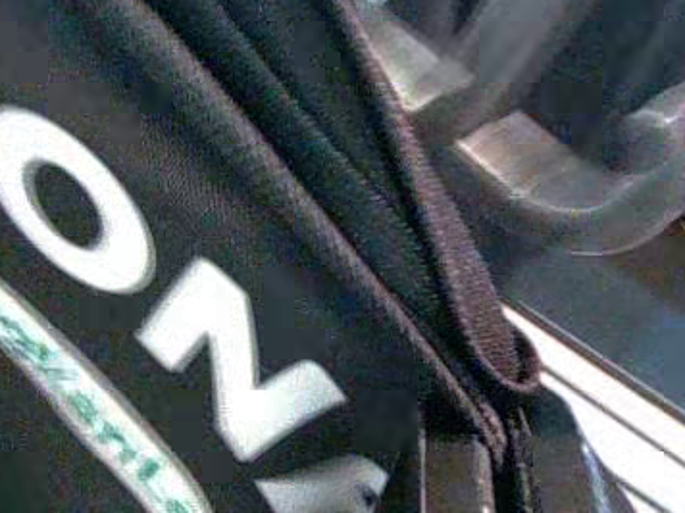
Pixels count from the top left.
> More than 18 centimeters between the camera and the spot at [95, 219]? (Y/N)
N
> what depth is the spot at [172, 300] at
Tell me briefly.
About 11.6 centimeters from the camera.
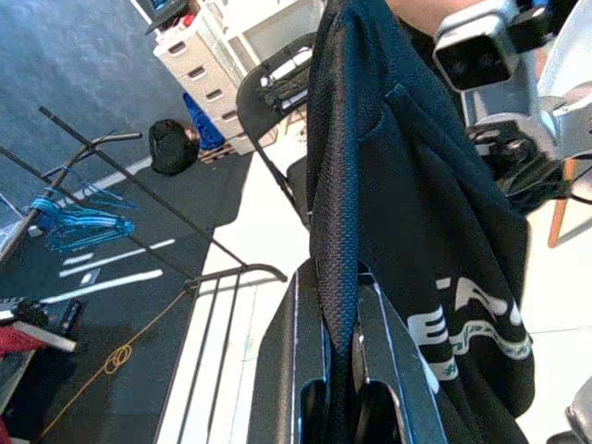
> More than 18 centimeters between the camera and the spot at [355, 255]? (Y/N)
N
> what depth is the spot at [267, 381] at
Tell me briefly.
About 6.5 centimeters from the camera.
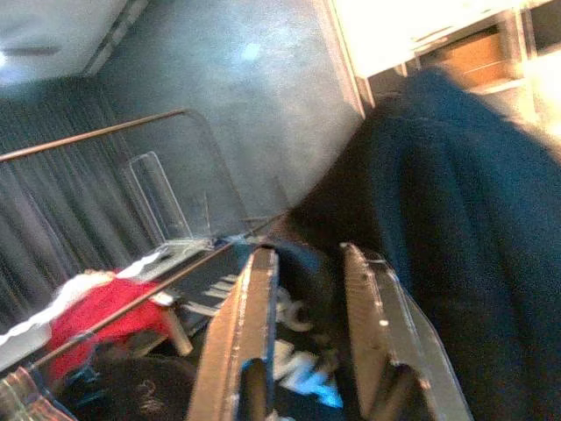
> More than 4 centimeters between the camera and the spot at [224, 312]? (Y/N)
Y
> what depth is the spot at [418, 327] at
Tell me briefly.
About 7.3 centimeters from the camera.
